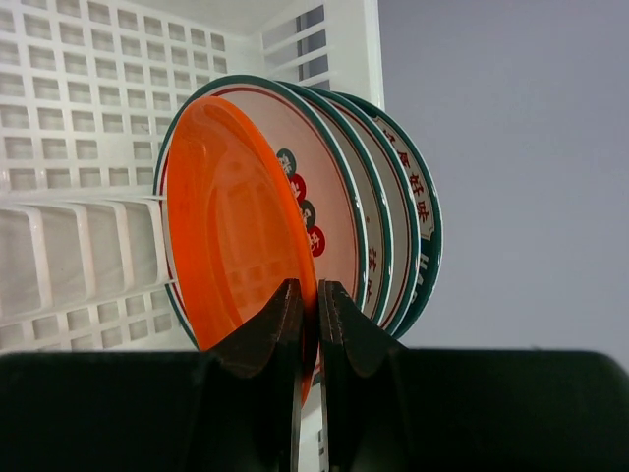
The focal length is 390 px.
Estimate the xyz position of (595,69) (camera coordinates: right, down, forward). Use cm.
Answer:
(21.8, -12.7, 29.4)

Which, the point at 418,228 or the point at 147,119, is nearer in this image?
the point at 418,228

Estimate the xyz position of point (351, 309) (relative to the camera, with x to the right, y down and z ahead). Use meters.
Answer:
(0.011, 0.021, 0.107)

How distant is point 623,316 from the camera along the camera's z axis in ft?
0.97

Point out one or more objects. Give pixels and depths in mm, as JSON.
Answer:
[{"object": "red-orange plate", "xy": [231, 226], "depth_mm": 201}, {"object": "slotted rack wall", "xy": [80, 98], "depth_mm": 270}, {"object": "patterned plates", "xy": [388, 210], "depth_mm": 198}]

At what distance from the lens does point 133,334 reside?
30.0 cm

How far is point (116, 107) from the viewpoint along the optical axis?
0.29 m

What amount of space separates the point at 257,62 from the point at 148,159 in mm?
141

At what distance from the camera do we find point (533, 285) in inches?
13.28

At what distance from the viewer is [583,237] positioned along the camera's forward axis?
0.31 meters

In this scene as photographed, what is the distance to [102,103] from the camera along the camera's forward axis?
28.1 cm

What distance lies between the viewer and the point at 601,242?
30.0 cm

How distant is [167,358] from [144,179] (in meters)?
0.30

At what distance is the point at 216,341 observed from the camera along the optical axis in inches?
8.29

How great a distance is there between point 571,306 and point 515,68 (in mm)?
208

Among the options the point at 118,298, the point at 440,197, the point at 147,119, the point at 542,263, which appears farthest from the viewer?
the point at 440,197

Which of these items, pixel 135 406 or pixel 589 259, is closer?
pixel 135 406

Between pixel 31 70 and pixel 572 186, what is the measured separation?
15.92 inches
